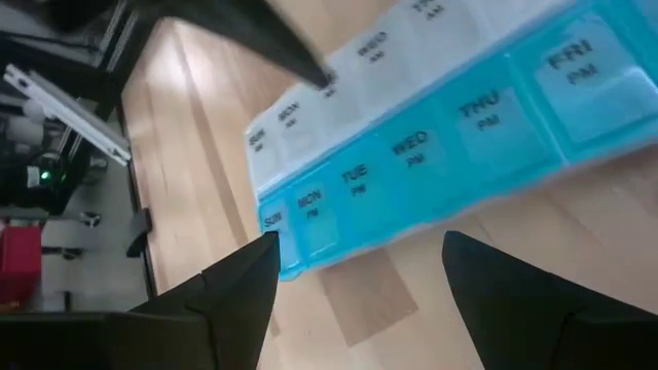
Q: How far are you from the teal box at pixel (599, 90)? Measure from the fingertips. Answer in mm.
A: About 81 mm straight-line.
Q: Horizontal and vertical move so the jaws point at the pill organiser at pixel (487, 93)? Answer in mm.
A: Adjust 41 mm right and 46 mm up.
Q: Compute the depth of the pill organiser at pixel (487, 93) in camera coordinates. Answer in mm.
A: Roughly 109 mm from the viewpoint.
